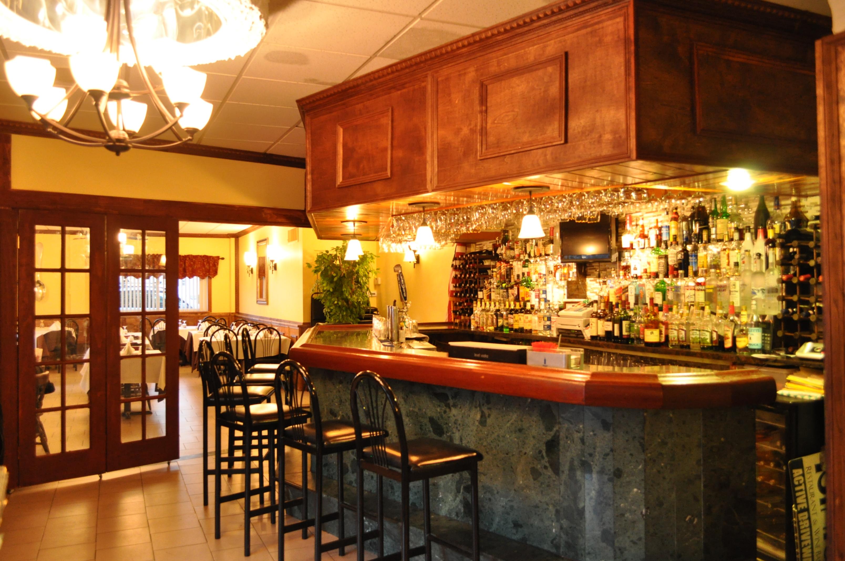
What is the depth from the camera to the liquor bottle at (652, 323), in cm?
481.6
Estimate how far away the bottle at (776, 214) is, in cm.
442.7
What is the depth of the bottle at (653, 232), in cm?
530.2
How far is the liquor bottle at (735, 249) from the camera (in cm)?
456.5
